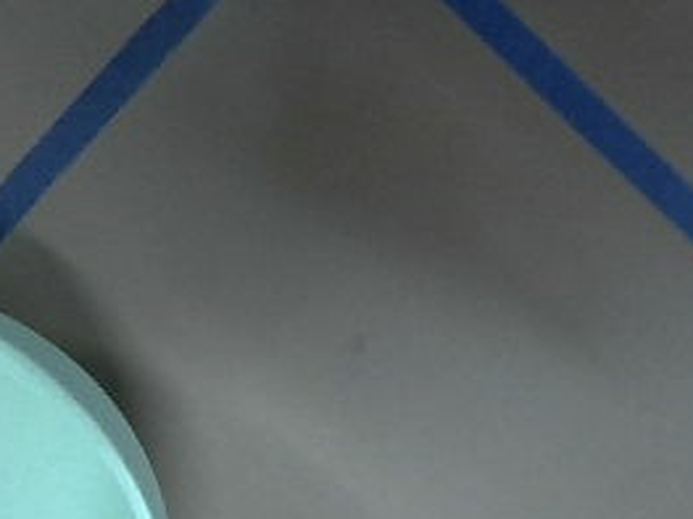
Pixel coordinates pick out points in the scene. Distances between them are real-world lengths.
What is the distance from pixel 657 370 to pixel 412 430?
2.54 inches

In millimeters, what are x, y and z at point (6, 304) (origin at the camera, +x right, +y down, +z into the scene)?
(-86, 12, 315)

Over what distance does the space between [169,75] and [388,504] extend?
123mm

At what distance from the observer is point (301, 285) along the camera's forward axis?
1.019 feet

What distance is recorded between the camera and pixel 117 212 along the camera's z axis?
0.31 metres

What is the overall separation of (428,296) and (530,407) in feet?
0.13

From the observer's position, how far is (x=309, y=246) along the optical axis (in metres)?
0.31

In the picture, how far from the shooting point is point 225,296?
12.29 inches

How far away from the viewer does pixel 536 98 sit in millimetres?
300

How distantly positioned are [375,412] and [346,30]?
0.10m

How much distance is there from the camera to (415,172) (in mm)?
304

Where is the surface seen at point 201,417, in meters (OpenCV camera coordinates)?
(-0.037, 0.041, 0.317)

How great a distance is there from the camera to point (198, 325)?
1.029 ft

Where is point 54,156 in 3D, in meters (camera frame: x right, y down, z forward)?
(-0.072, -0.025, 0.309)

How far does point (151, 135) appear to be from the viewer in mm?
307

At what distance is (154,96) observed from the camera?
1.003 ft

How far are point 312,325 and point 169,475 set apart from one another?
5.5 cm

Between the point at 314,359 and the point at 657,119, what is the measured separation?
0.343 ft
